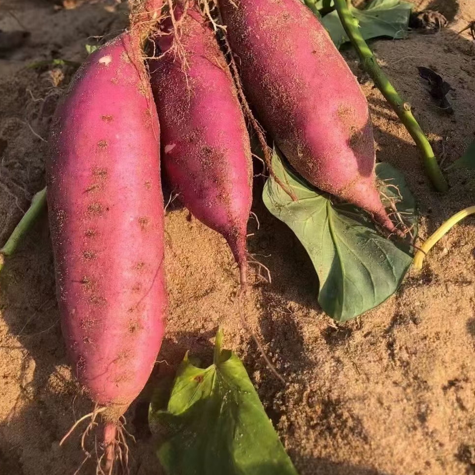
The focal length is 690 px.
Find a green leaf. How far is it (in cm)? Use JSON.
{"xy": [344, 241], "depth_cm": 37.2}
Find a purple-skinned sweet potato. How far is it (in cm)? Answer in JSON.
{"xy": [109, 225], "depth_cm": 34.9}
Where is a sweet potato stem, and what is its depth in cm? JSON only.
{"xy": [353, 23], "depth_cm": 41.4}
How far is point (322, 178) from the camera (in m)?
0.373
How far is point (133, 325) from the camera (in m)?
0.343
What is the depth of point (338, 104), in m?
0.371
